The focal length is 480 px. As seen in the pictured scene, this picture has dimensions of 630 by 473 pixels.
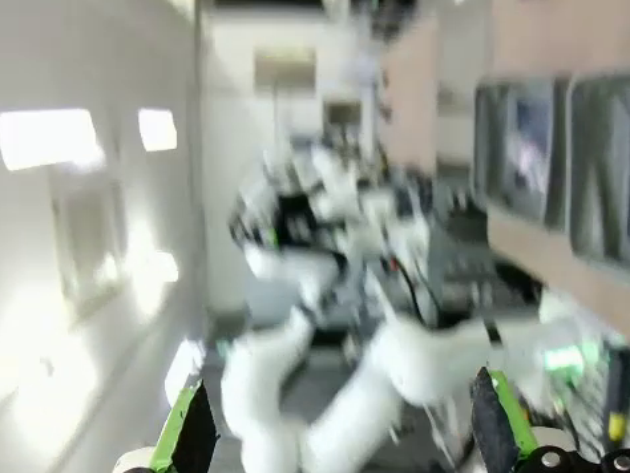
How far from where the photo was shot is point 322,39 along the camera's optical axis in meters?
5.291

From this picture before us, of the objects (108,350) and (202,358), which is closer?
(108,350)

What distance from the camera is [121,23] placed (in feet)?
10.927

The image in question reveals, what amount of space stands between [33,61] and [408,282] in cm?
222.8

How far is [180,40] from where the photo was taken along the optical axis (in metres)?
4.850

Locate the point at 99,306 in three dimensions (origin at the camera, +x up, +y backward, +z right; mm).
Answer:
(-440, -2922, -1398)

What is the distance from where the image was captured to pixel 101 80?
9.991 ft

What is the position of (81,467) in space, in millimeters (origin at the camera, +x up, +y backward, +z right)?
(-1320, -2376, -1358)

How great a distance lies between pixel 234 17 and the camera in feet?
17.112

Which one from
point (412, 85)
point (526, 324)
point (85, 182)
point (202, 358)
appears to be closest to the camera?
point (526, 324)

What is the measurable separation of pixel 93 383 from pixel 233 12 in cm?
432.2

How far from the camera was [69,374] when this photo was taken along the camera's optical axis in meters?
2.446

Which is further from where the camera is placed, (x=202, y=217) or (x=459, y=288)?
(x=202, y=217)

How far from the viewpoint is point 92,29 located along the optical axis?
284.1 centimetres

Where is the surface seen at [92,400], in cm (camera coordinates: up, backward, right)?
(-99.7, -266.9, -137.5)

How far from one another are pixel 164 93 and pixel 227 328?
3006 millimetres

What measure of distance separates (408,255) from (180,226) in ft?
10.875

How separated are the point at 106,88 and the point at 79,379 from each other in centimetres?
198.4

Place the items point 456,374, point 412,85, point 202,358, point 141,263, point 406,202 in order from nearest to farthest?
point 456,374 → point 412,85 → point 406,202 → point 141,263 → point 202,358

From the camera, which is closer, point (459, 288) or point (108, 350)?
point (459, 288)

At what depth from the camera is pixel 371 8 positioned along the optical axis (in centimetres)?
438.1

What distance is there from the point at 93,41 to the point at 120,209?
3.991 feet

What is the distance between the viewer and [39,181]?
7.500 ft
